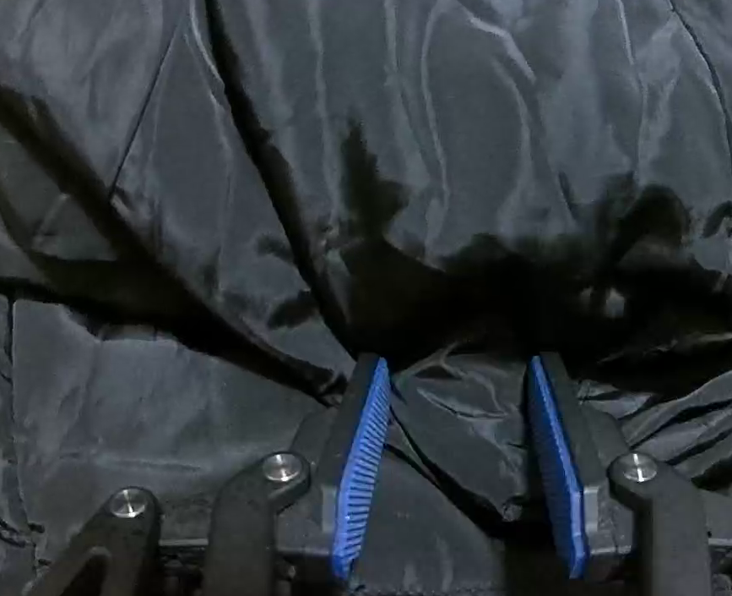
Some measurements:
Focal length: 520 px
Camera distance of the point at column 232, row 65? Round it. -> About 9 centimetres.
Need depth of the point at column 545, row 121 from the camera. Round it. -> About 9 centimetres.
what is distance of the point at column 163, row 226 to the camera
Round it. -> About 9 centimetres.
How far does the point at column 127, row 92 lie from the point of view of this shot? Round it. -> About 9 centimetres.
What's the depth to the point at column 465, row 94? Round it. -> About 9 centimetres.
